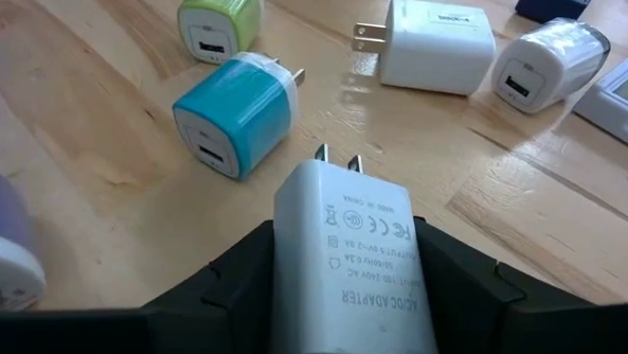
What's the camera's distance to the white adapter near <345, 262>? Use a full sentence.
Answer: The distance from the camera to the white adapter near <345, 262> is 8.2 cm.
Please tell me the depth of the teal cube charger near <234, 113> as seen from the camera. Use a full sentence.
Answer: The range from the camera to the teal cube charger near <234, 113> is 10.8 cm.
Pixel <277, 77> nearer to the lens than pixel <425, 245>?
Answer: No
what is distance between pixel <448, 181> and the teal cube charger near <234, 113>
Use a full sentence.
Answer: The estimated distance from the teal cube charger near <234, 113> to pixel <448, 181> is 8.3 cm.
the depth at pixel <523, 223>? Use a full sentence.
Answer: From the viewpoint of this photo, pixel <523, 223> is 12.2 cm away.
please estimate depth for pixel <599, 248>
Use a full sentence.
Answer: In camera coordinates, pixel <599, 248> has a depth of 11.8 cm.
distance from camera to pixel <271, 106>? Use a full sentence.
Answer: The image puts pixel <271, 106> at a depth of 11.5 cm.
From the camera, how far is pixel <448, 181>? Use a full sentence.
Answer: The camera depth at pixel <448, 181> is 13.2 cm.
